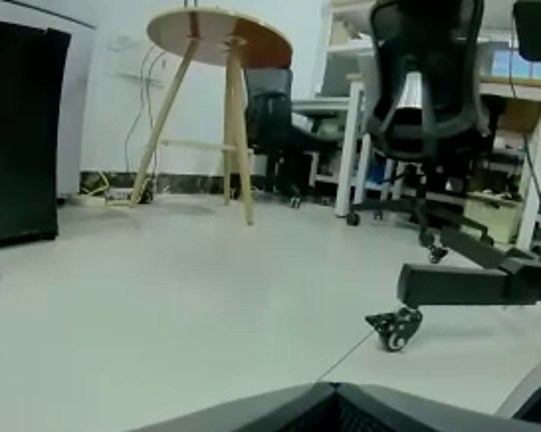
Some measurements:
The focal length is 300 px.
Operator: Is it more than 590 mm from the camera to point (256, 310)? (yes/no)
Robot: No
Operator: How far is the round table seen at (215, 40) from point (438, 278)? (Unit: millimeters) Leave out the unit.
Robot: 1173
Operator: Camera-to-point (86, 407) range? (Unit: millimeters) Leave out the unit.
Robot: 226
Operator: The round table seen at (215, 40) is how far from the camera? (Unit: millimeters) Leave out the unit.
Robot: 1108
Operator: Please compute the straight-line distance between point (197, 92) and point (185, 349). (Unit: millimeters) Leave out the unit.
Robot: 1686
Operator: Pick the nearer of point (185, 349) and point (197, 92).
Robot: point (185, 349)
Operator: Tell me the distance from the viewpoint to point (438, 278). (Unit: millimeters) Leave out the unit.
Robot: 344
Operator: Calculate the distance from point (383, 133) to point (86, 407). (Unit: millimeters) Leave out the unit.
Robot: 1247
